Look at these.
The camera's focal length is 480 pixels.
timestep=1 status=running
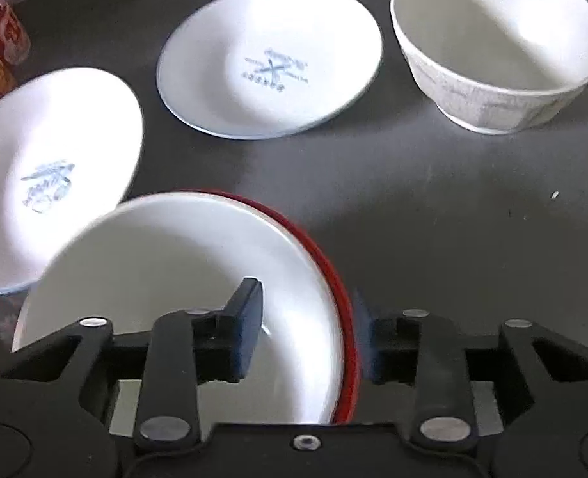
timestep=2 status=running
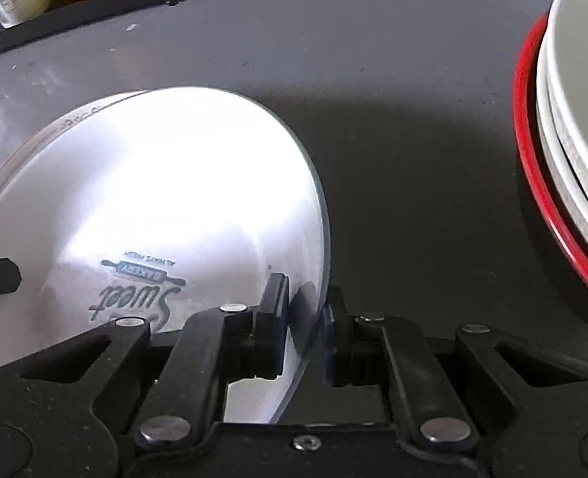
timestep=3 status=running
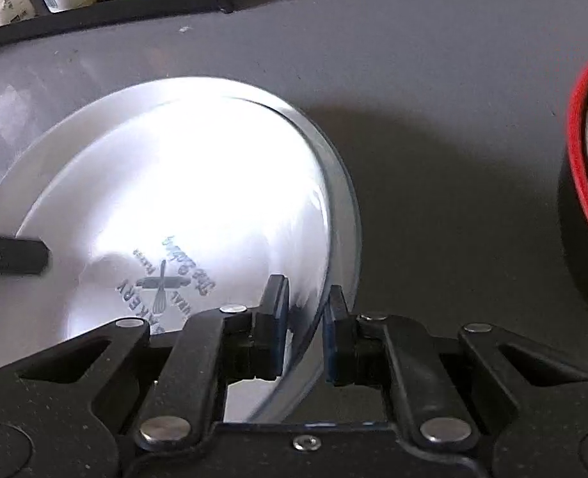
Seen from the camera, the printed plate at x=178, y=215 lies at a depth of twenty-one centimetres.
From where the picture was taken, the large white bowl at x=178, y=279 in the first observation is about twenty-two centimetres away.
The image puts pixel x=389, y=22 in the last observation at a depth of thirty-two centimetres.
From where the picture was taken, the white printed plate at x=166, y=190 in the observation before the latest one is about twenty-one centimetres away.
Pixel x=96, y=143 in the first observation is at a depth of thirty-seven centimetres.
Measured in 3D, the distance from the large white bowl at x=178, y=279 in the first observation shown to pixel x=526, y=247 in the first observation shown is twenty-two centimetres.
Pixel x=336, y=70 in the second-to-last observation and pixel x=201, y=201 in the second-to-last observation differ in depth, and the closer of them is pixel x=201, y=201 in the second-to-last observation.
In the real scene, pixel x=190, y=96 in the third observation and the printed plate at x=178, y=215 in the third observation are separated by five centimetres, point to point.
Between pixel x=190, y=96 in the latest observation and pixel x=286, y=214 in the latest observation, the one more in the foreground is pixel x=286, y=214 in the latest observation.
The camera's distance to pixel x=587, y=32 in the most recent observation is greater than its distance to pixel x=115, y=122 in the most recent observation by seven centimetres.
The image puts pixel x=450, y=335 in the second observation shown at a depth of twenty-one centimetres.
